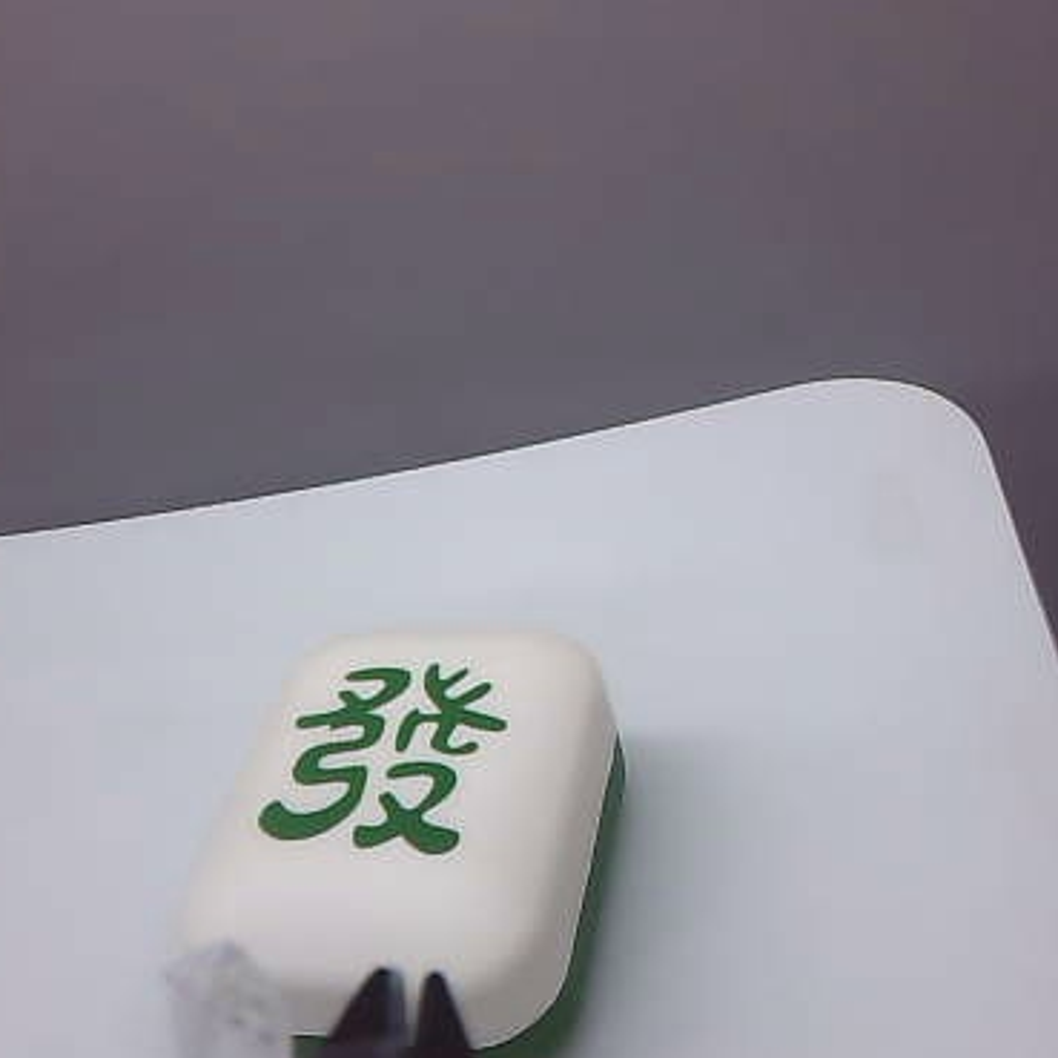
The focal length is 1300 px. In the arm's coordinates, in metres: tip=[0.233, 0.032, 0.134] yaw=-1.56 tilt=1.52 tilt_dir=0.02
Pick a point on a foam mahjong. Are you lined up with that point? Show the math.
Foam mahjong: at (411, 850)
Spot straight below the gripper: below the image
Offset right in the image ~ -0.048 m
Offset up in the image ~ 0.127 m
Image right, in the arm's axes = (cos(yaw), sin(yaw)) = (cos(-1.56), sin(-1.56)) = (0.011, -1.000)
Image up, in the arm's axes = (-sin(yaw), cos(yaw)) = (1.000, 0.011)
Move = offset right * image right + offset up * image up = -0.048 * (0.011, -1.000) + 0.127 * (1.000, 0.011) = (0.126, 0.049) m
Target = tip + move = (0.233, 0.032) + (0.126, 0.049) = (0.359, 0.081) m
Distance to move = sqrt(0.126**2 + 0.049**2) = 0.135 m
Lined up (within 0.02 m)? 0.135 >= 0.02, so no
